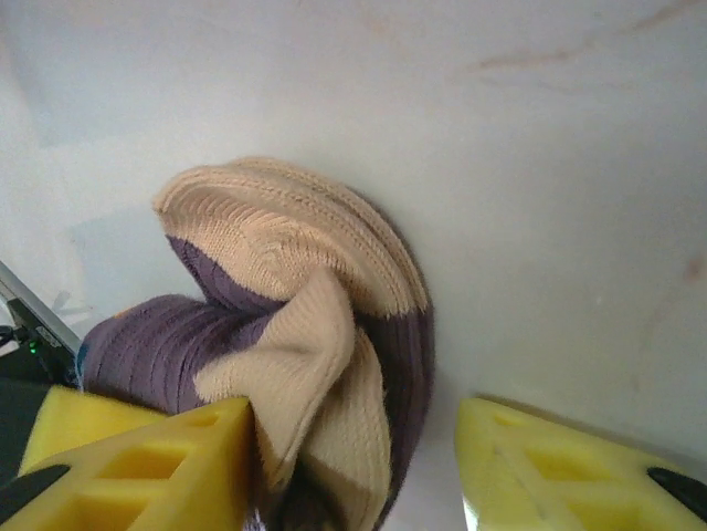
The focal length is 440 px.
Question: quick q: the point at 669,330 farther from cam than the point at 367,201?
Answer: Nope.

Question: quick q: the point at 664,285 farther from cam than the point at 151,258?
Answer: Nope.

Question: What's the camera depth reading for the point at 359,414?
Answer: About 83 mm.

